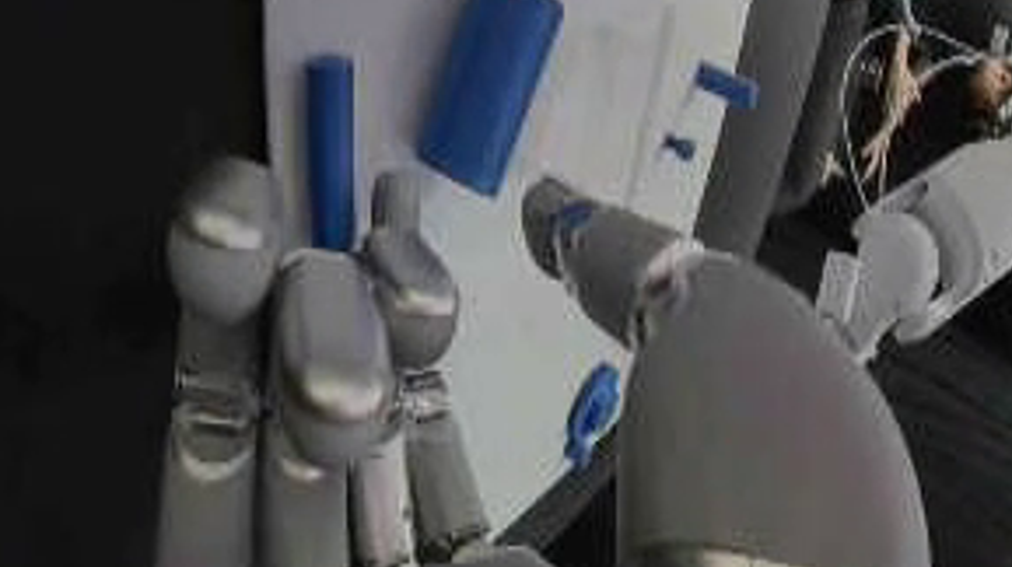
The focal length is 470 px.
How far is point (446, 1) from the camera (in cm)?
15.3
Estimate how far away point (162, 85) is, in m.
0.103
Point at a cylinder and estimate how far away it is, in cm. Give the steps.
Location: (495, 71)
Edge pixels: (443, 61), (535, 94)
Apparent size = sqrt((535 - 443)^2 + (94 - 61)^2) = 98 px
Actual size ≈ 3.3 cm
Distance from the camera = focal length * actual size / apparent size = 470 * 3.3 / 98 = 15.8 cm
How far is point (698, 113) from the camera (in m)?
0.329
